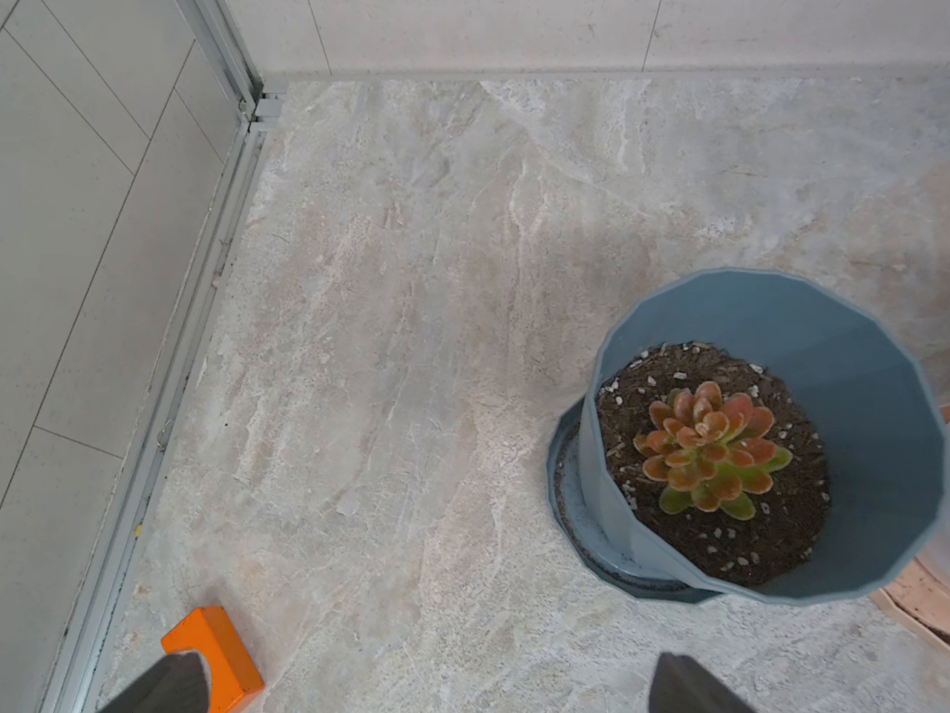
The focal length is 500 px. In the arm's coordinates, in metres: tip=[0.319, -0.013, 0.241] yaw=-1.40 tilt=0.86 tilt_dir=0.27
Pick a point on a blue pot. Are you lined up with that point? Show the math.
Blue pot: pixel (761, 431)
Spot straight below the gripper: (473, 626)
Error right in the picture: about 0.144 m
Error up in the picture: about 0.083 m
Picture right, in the arm's axes = (cos(yaw), sin(yaw)) = (cos(-1.40), sin(-1.40)) = (0.170, -0.985)
Picture up, in the arm's axes = (-sin(yaw), cos(yaw)) = (0.985, 0.170)
Move = error right * picture right + error up * picture up = 0.144 * (0.170, -0.985) + 0.083 * (0.985, 0.170) = (0.106, -0.128) m
New position = tip + move = (0.319, -0.013) + (0.106, -0.128) = (0.425, -0.141) m
Length of the move = sqrt(0.106^2 + (-0.128)^2) = 0.166 m
Lined up (within 0.02 m)? 0.166 >= 0.02, so no
